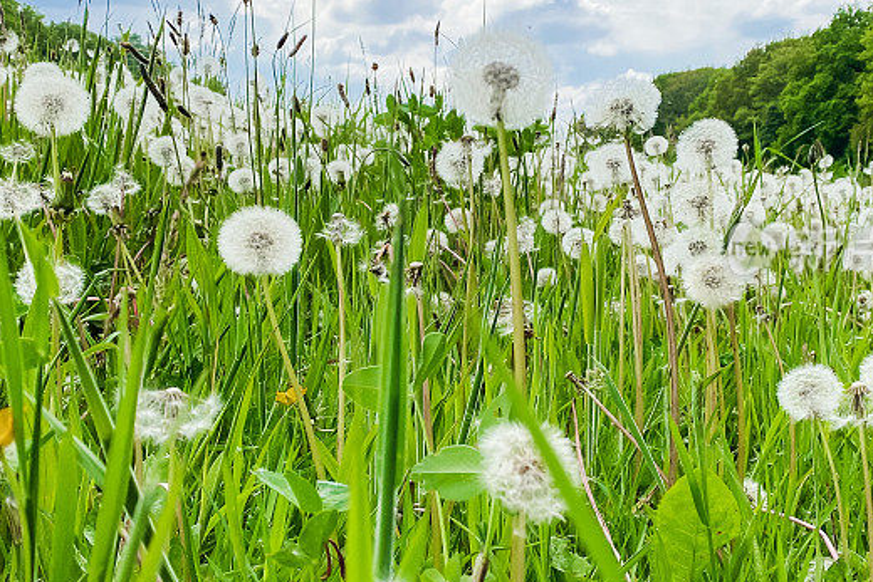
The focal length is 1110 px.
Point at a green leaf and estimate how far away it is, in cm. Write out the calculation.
Pixel: (695, 522)
Edges: (674, 579), (714, 475)
Size in the image = √((714 - 674)² + (579 - 475)²) = 111 px
Physical size ≈ 5.1 cm
Distance = focal length × physical size / size in the image = 1110 × 5.1 / 111 = 51.0 cm
